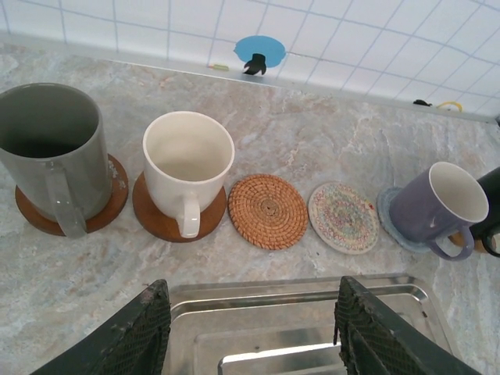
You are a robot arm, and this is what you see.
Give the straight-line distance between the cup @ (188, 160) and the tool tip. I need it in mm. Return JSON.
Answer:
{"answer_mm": 256}
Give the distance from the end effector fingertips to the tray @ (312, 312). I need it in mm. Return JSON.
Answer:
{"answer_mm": 279}
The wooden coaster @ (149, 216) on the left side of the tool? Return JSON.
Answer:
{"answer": true}
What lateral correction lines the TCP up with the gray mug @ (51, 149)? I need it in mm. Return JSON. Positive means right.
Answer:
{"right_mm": -197}
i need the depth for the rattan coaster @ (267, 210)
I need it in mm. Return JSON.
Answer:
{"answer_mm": 392}
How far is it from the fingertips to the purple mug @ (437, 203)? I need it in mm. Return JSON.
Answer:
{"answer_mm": 350}
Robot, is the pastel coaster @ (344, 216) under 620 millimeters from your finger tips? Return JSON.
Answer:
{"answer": true}
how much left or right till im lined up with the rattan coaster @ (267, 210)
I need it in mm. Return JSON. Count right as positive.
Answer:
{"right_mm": 21}
